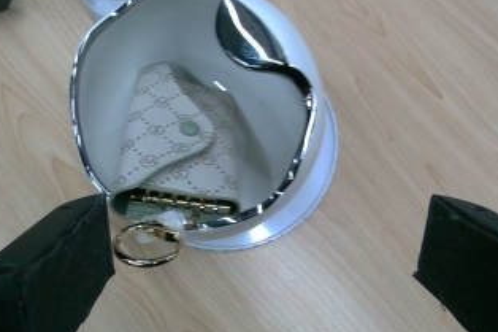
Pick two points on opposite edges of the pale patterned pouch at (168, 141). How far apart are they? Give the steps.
Real size ≈ 6.3 cm
Opposite edges: (122, 141), (235, 141)
Apparent size = 235 - 122 = 113 px
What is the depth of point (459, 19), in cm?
31.2
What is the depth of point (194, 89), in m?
0.23
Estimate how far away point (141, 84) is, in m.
0.21
